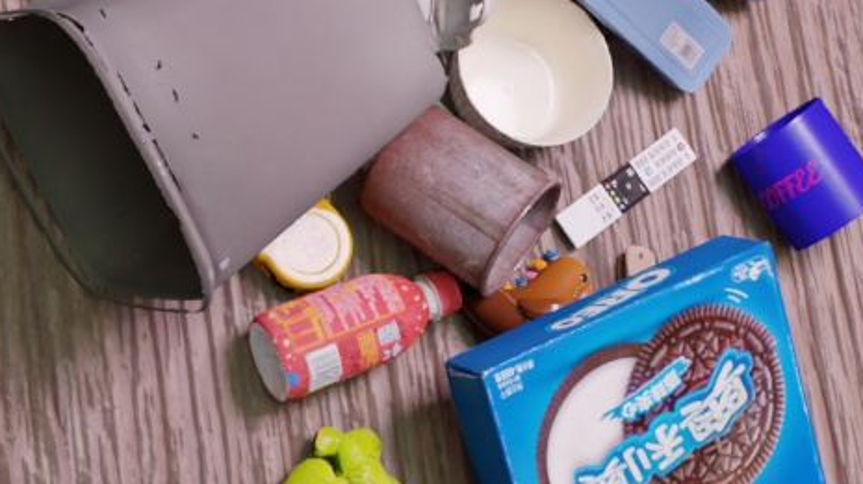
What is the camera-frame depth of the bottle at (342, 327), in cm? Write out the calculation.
Opposite edges: (255, 364), (459, 286)
Physical size across the view ≈ 14.3 cm
Size in the image = √((459 - 255)² + (364 - 286)²) = 218 px
Focal length ≈ 1700 px
Depth = focal length × physical size / size in the image = 1700 × 14.3 / 218 = 111.5 cm
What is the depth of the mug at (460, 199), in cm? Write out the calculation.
Opposite edges: (376, 155), (535, 254)
Physical size across the view ≈ 12.5 cm
Size in the image = √((535 - 376)² + (254 - 155)²) = 187 px
Depth = focal length × physical size / size in the image = 1700 × 12.5 / 187 = 113.6 cm
